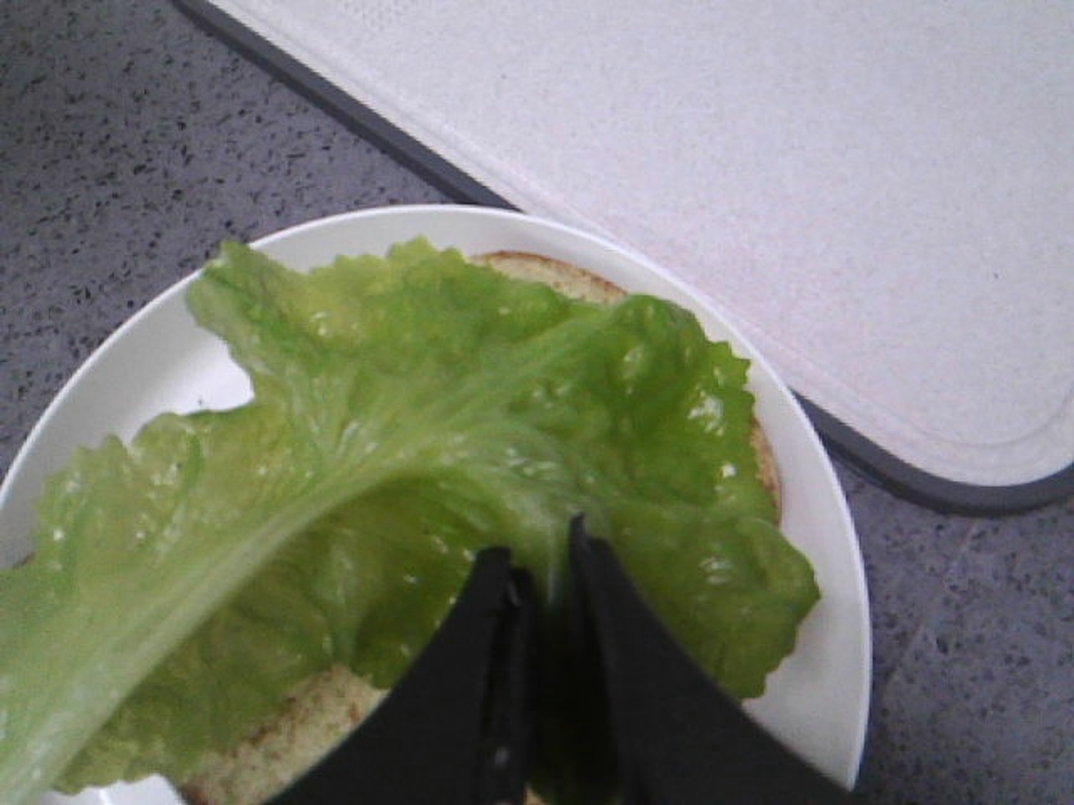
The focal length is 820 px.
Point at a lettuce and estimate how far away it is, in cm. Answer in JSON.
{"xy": [445, 406], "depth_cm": 13.6}
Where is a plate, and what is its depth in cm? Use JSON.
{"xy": [158, 364], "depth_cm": 20.2}
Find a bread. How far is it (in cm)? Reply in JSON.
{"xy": [333, 700], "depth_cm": 15.9}
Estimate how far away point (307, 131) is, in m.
0.24
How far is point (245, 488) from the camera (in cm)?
13.4
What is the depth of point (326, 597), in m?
0.14
